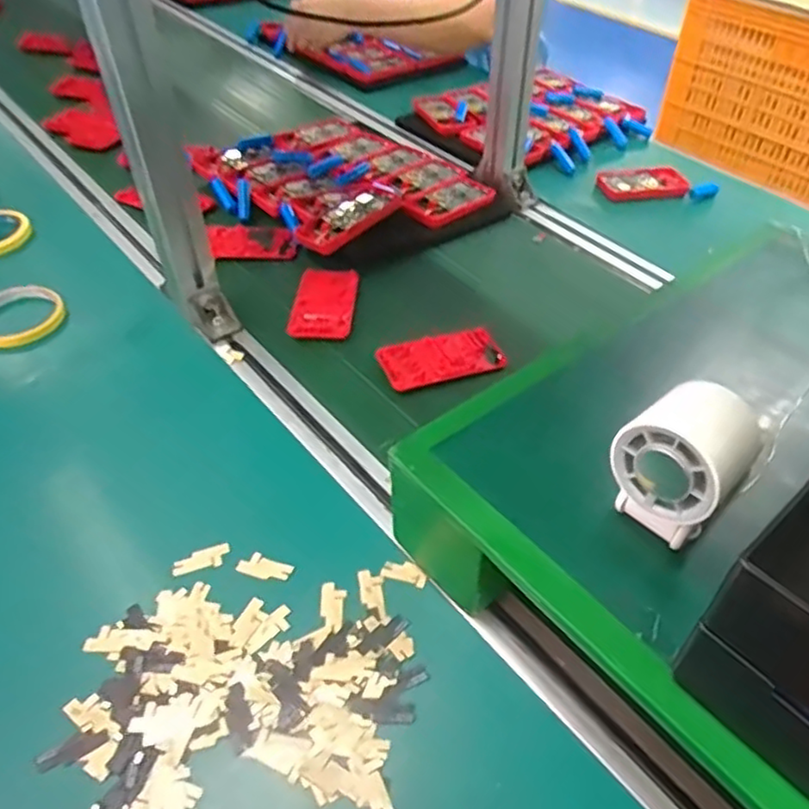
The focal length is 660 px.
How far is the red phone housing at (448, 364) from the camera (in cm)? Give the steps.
Edges: (383, 371), (498, 345)
True size ~ 11.9 cm
Size in pixels = sqrt((498 - 383)**2 + (371 - 345)**2) = 118 px
Depth = focal length * true size / size in pixels = 660 * 11.9 / 118 = 66.6 cm
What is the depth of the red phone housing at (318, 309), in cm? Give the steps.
Edges: (291, 306), (355, 306)
True size ~ 6.9 cm
Size in pixels = 355 - 291 = 64 px
Depth = focal length * true size / size in pixels = 660 * 6.9 / 64 = 71.2 cm
